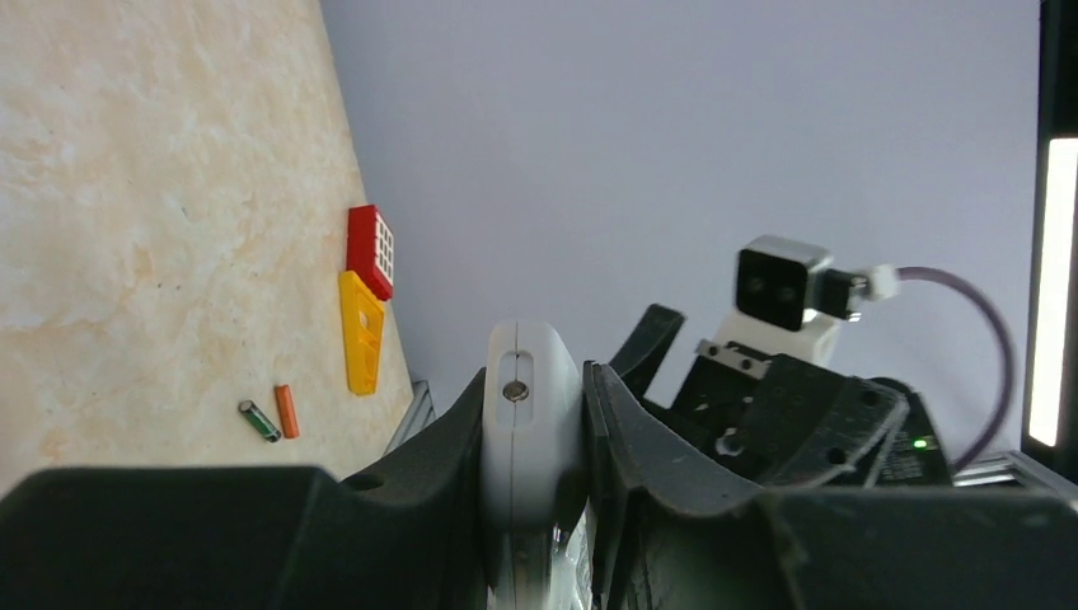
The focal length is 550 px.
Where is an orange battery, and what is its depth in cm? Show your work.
Location: (286, 409)
Endpoints: (281, 385), (292, 438)
Size in pixels = sqrt((292 - 281)^2 + (438 - 385)^2) = 54 px
Real size ≈ 4.3 cm
Distance = focal length * real size / size in pixels = 550 * 4.3 / 54 = 43.8 cm
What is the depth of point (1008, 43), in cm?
73.5
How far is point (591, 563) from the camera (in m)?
0.118
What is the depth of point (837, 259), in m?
0.809
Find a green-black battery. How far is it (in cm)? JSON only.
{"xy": [252, 413], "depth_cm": 39.1}
